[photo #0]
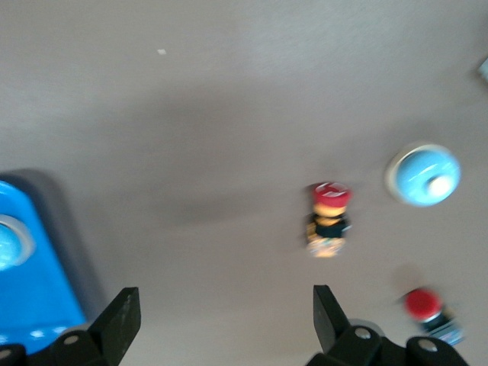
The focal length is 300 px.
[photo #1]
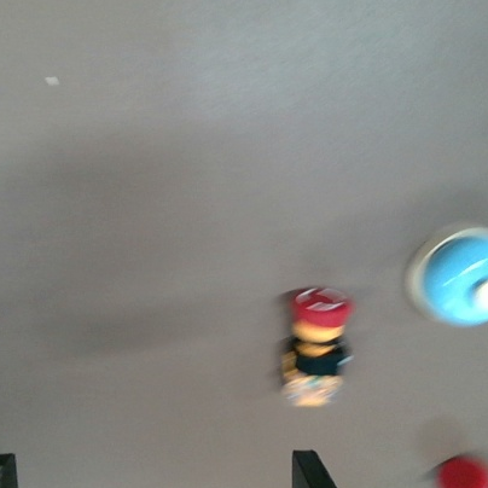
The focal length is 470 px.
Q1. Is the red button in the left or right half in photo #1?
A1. Right

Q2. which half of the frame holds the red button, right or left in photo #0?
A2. Right

